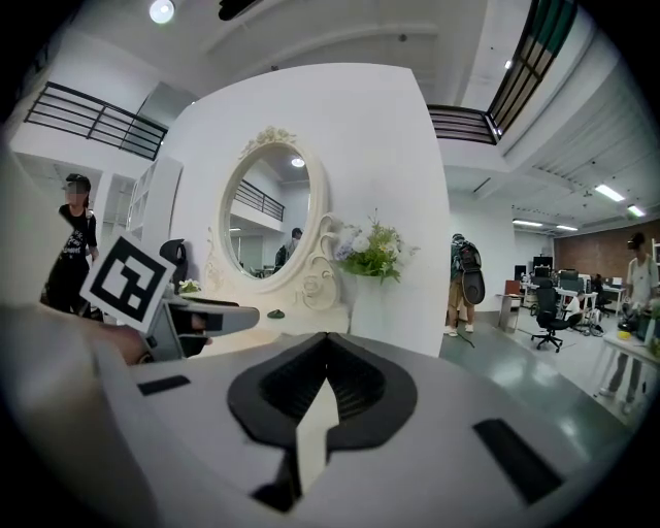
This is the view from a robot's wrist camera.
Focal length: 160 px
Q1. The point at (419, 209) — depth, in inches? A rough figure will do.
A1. About 18 inches.

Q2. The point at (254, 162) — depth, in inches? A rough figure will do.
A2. About 25 inches.

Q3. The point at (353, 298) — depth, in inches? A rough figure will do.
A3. About 19 inches.

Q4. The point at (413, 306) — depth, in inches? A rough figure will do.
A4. About 17 inches.

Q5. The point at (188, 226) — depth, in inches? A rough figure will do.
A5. About 32 inches.

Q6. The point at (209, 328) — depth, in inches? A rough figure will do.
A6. About 5 inches.

